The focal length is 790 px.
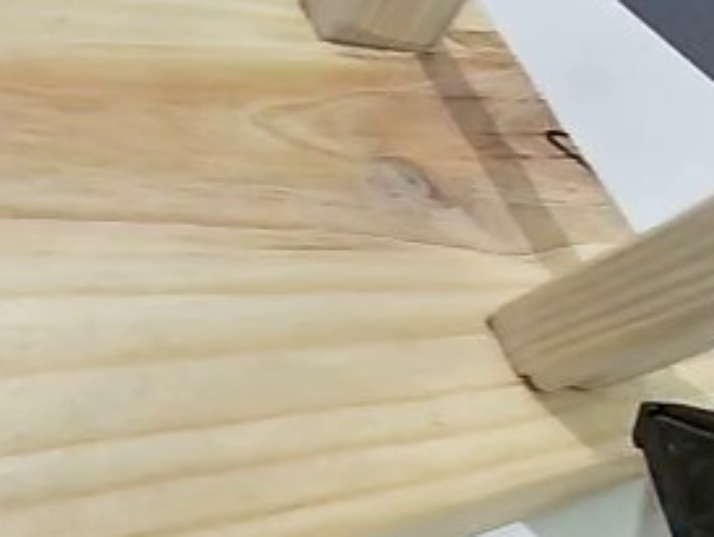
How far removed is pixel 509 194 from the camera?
212 millimetres

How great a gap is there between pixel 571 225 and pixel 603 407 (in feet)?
0.19

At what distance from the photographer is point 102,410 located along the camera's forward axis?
0.11m

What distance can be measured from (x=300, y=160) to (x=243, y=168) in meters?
0.02

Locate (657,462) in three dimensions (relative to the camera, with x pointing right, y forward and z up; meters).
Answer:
(0.036, 0.097, -0.023)

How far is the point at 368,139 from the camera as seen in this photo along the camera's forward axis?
19.5 cm

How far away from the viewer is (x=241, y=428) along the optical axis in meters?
0.12

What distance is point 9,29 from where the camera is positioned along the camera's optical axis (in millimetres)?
152

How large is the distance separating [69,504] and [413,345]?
0.08 m

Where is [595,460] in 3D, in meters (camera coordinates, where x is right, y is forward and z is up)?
(0.050, 0.169, -0.040)

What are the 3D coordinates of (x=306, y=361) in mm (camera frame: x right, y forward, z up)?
(-9, 141, -17)

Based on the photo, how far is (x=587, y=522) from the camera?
0.598 ft

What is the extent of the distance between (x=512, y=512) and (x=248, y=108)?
10.3cm

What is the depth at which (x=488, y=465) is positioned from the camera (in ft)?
0.50

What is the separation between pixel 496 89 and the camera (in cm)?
24.1

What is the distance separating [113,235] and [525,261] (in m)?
0.10

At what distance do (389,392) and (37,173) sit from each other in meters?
0.07

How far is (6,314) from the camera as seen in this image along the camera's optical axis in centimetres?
11.5
